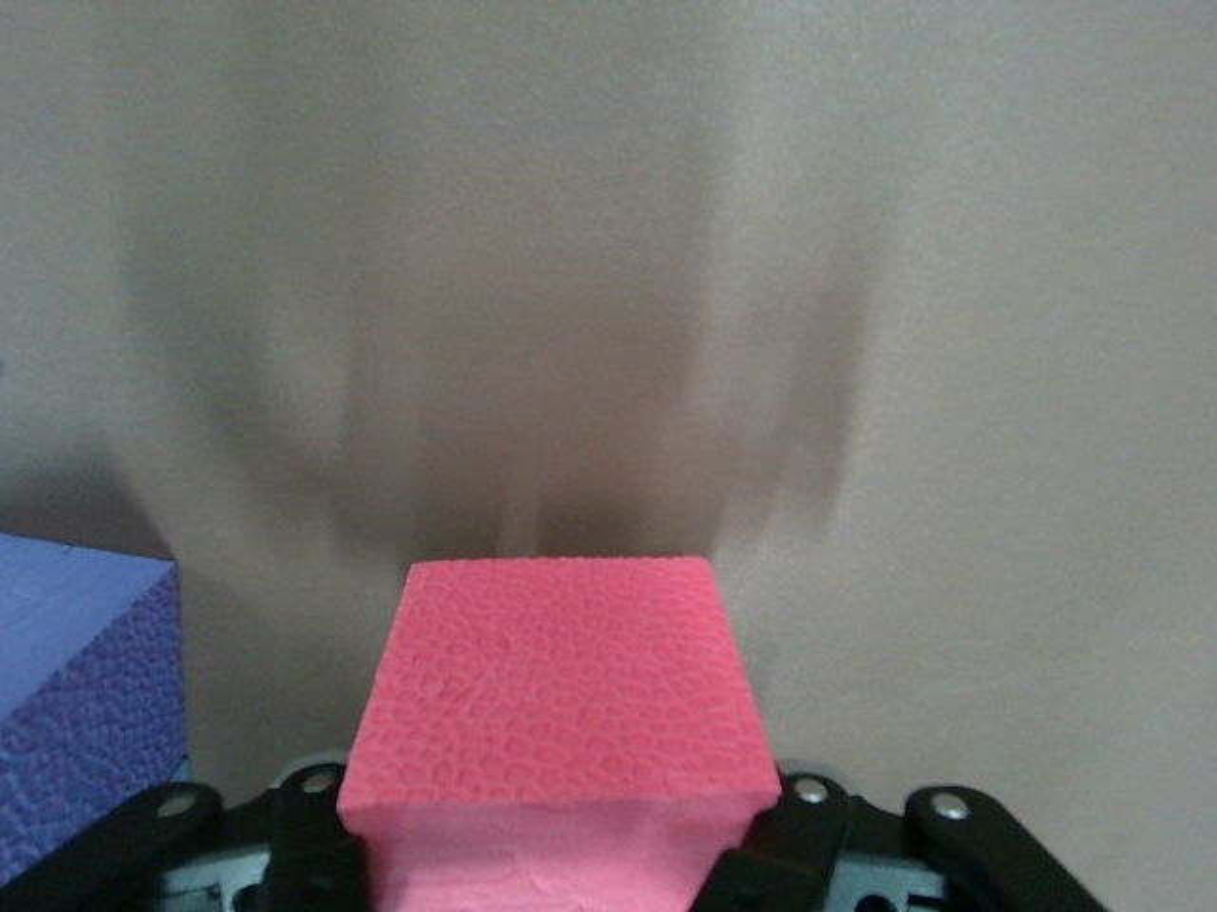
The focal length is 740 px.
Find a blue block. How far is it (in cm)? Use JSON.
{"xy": [90, 622], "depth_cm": 14.6}
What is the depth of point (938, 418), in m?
0.154
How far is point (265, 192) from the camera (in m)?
0.136
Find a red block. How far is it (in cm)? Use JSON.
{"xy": [563, 755], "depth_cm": 11.0}
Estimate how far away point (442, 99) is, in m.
0.130
